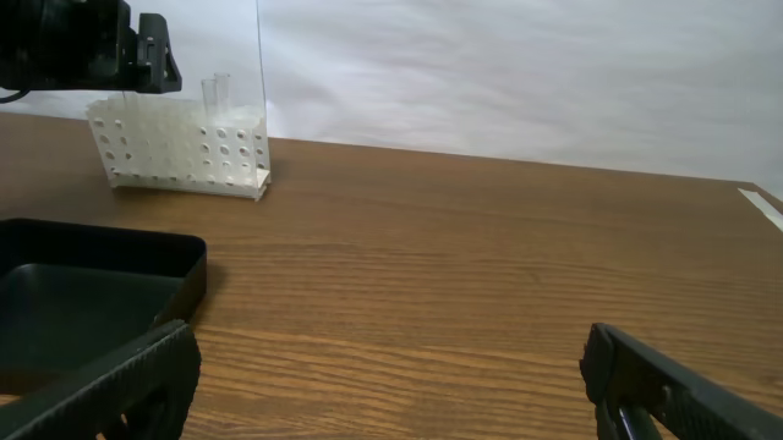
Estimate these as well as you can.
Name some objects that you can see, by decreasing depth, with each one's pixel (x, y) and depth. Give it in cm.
clear test tube: [222, 93]; 44.2 cm
clear test tube: [209, 91]; 43.1 cm
black rectangular tray: [71, 295]; 32.1 cm

